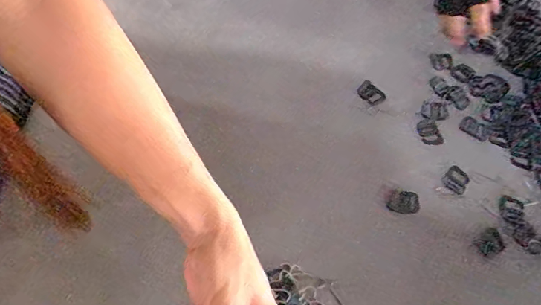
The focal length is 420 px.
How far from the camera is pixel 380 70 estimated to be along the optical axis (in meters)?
0.54

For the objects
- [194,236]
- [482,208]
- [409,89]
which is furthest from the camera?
[409,89]

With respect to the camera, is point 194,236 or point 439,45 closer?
point 194,236

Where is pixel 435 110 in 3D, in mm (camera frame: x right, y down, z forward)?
(200, -51, 507)

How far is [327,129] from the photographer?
498mm

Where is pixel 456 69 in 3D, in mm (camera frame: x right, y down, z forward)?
(241, -107, 541)

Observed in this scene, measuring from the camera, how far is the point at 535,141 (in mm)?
499

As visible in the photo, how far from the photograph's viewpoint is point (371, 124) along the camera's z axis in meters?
0.50

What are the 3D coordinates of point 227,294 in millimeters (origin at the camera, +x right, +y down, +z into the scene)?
(-29, 98, 287)

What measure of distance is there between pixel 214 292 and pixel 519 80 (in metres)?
0.48

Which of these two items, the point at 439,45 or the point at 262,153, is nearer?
the point at 262,153

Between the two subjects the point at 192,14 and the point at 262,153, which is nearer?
the point at 262,153

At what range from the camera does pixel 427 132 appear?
1.644 feet

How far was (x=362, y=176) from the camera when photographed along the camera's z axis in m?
0.46

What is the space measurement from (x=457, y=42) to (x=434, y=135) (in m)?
0.15

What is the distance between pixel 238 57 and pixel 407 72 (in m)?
0.22

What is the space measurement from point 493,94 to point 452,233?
20.1 centimetres

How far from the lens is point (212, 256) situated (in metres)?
0.30

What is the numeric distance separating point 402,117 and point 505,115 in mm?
127

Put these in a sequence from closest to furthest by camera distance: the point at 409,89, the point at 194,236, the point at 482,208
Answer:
the point at 194,236 < the point at 482,208 < the point at 409,89

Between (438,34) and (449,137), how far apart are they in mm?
156

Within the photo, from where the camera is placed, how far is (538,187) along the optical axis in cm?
47.2

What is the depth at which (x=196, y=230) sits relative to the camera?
0.31 meters
